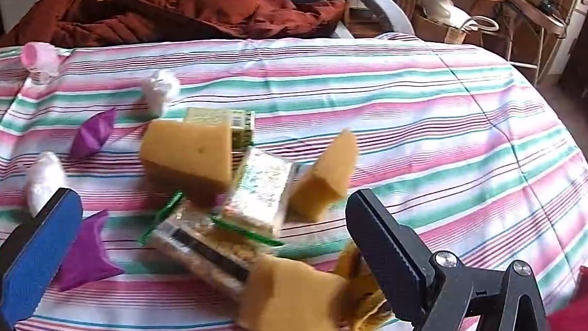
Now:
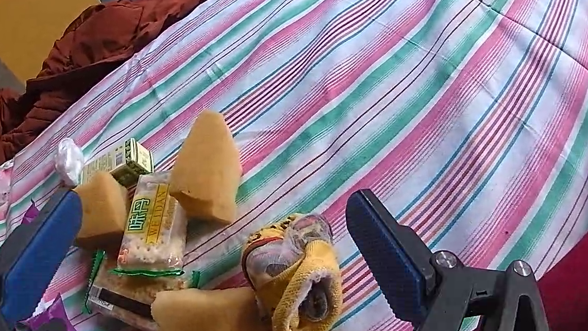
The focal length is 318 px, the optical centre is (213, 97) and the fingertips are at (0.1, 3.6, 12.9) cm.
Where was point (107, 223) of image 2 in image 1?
[217, 171]
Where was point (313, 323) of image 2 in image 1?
[375, 317]
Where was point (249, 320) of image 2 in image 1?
[335, 300]
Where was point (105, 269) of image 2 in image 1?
[185, 211]
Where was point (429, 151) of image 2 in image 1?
[460, 239]
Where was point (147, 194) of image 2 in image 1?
[258, 165]
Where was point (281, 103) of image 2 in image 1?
[378, 155]
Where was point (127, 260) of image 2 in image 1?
[232, 213]
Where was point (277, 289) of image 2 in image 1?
[372, 282]
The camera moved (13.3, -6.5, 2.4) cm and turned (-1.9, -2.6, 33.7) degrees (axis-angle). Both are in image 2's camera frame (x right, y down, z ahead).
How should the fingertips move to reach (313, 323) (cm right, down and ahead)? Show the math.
Match in image 1: (375, 317)
Lens distortion: too large to triangulate
Estimated depth: about 13.6 cm
Right of the camera: about 5.5 cm
Down from the camera: about 12.5 cm
From the fingertips = (right, down, depth) - fingertips = (5.5, 12.5, 13.6) - (0.1, 3.6, 12.9) = (5.4, 8.9, 0.7) cm
Between the fingers? no
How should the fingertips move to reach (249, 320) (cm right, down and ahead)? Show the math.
Match in image 1: (335, 300)
Lens distortion: too large to triangulate
Estimated depth: about 14.5 cm
Right of the camera: about 2.0 cm
Down from the camera: about 12.5 cm
From the fingertips = (right, down, depth) - fingertips = (2.0, 12.5, 14.5) - (0.1, 3.6, 12.9) = (1.9, 8.9, 1.6) cm
Between the fingers? no
